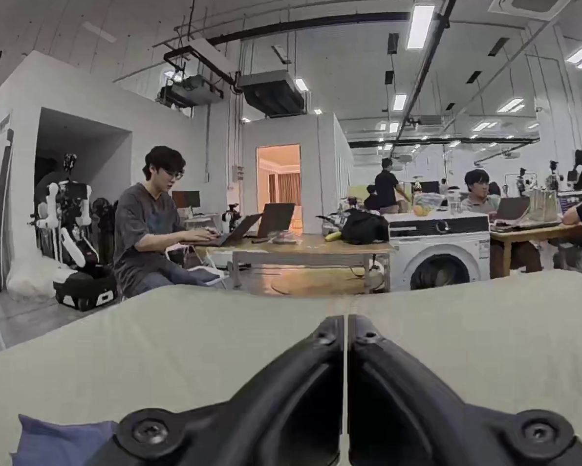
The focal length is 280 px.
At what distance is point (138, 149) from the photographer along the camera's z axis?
460.3 centimetres

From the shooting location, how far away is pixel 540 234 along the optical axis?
1.14 meters

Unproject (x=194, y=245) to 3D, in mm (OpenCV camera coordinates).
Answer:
(-518, 74, 1459)

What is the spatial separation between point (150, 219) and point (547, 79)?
7.83m

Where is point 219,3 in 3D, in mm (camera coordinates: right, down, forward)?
(-1769, -4683, 4426)

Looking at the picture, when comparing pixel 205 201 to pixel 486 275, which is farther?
pixel 205 201

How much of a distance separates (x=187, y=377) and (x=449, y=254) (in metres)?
1.35

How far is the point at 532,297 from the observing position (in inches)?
29.08

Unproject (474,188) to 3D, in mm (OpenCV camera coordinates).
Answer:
(1585, -361, 2039)

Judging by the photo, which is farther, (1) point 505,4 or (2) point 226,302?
(1) point 505,4

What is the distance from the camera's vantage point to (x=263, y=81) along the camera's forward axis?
489.3 centimetres

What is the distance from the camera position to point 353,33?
18.005 feet

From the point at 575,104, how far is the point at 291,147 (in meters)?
7.17

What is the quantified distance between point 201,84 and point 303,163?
295.1cm

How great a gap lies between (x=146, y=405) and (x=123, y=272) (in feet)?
3.99

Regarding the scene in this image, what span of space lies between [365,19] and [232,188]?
15.003 feet

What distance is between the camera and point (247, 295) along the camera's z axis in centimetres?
123.6

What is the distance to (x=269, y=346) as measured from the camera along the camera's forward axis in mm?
743

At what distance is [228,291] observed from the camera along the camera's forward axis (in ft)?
4.23

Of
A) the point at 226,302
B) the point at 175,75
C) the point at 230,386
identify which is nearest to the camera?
the point at 230,386

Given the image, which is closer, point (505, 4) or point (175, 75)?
point (505, 4)

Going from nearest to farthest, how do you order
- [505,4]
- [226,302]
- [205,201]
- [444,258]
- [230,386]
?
[230,386] → [226,302] → [444,258] → [505,4] → [205,201]

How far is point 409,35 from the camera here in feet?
10.32
